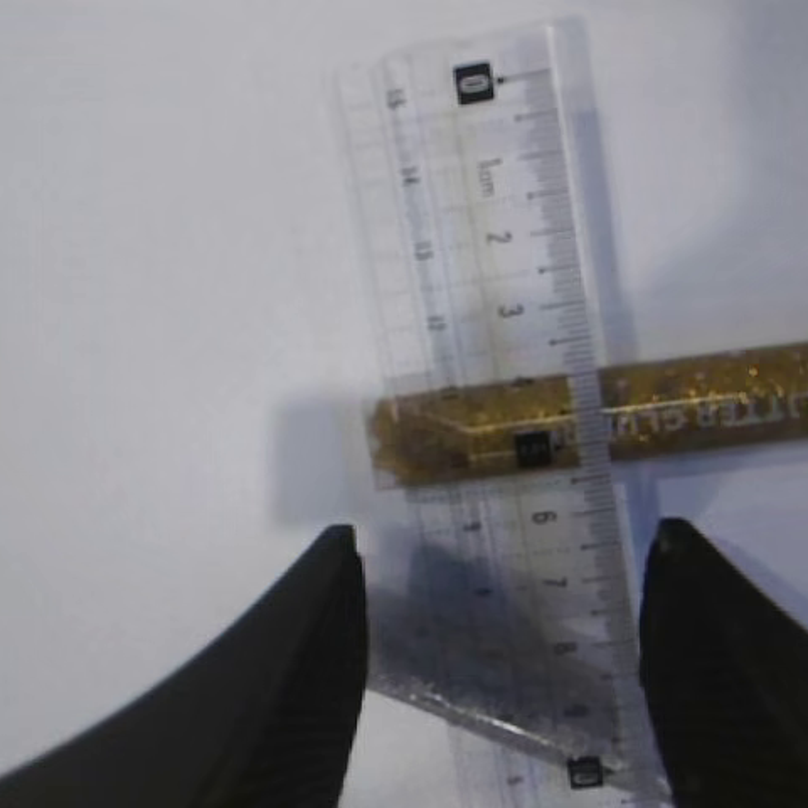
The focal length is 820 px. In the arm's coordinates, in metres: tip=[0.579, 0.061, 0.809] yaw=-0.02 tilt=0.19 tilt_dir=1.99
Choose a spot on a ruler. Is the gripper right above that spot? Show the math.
Ruler: at (460, 127)
Going straight down, the gripper lands at: (500, 527)
Error right in the image ≈ -0.006 m
Error up in the image ≈ 0.059 m
Image right, in the arm's axes = (cos(yaw), sin(yaw)) = (cos(-0.02), sin(-0.02)) = (1.000, -0.020)
Image up, in the arm's axes = (-sin(yaw), cos(yaw)) = (0.020, 1.000)
Move = error right × image right + error up × image up = -0.006 × (1.000, -0.020) + 0.059 × (0.020, 1.000) = (-0.005, 0.059) m
Target = tip + move = (0.579, 0.061) + (-0.005, 0.059) = (0.574, 0.120) m
Length of the move = √((-0.005)² + 0.059²) = 0.059 m
Lined up (within 0.02 m)? 0.059 ≥ 0.02, so no
